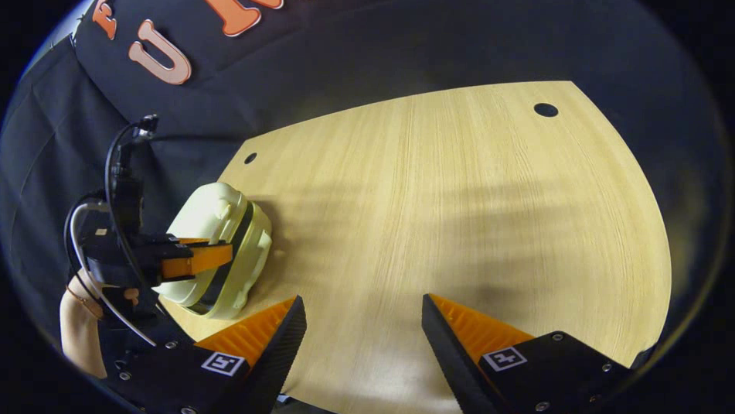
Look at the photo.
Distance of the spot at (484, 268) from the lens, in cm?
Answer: around 30.8 cm
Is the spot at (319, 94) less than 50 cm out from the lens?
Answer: nope
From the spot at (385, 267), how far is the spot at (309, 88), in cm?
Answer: around 54.1 cm
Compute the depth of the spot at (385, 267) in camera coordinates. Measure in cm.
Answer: around 37.0 cm
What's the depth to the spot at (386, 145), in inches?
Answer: around 20.9 in
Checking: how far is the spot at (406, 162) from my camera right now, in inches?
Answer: around 18.8 in
